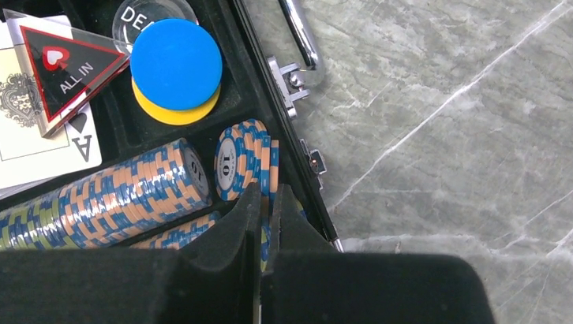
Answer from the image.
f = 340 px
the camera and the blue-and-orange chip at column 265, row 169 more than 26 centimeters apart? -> no
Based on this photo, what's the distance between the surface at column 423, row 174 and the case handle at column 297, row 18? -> 12.4 centimeters
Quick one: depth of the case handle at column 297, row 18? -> 20.0 centimeters
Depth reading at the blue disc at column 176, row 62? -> 18.4 centimeters
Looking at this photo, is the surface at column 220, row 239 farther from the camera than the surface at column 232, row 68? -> no
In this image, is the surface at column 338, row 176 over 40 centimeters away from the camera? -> no
